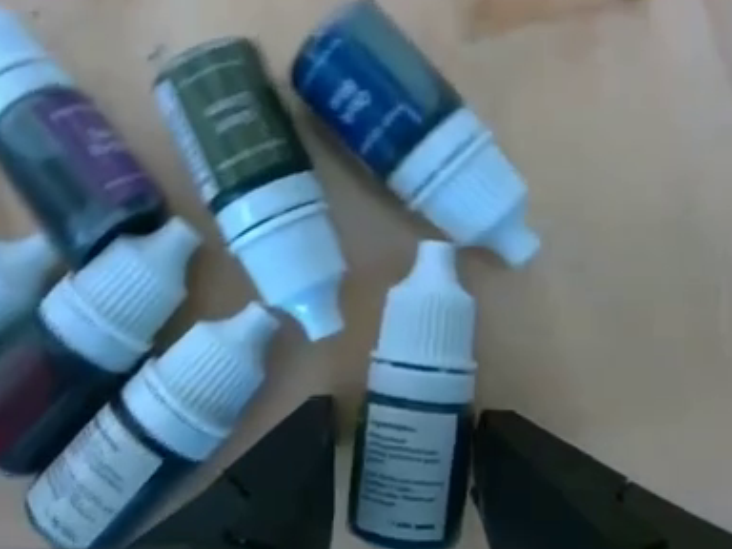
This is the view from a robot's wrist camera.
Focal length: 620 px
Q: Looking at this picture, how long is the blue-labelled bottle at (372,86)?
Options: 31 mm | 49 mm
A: 49 mm
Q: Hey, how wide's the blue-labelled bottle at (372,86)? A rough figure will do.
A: 16 mm
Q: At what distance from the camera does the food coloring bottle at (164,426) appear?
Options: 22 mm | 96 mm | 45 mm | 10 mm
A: 96 mm
